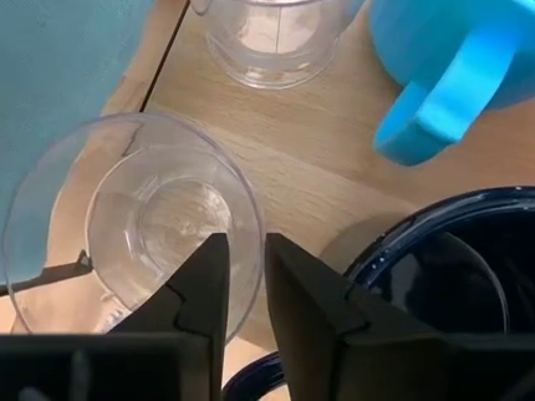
[request] What's the left-right separation from the fingertips to the bright blue mug seen at <492, 15>? Answer in cm.
[reply] Best guess: 6.1 centimetres right.
[request] How far forward, along the gripper's axis, is the bright blue mug seen at <492, 15> from the tips of the jaws? Answer in cm.
[reply] 1.4 centimetres from the fingertips.
[request] How much up-down offset separates the bright blue mug seen at <492, 15> from the TCP's approach line in the tool frame? Answer in cm.
[reply] 5.9 centimetres up.
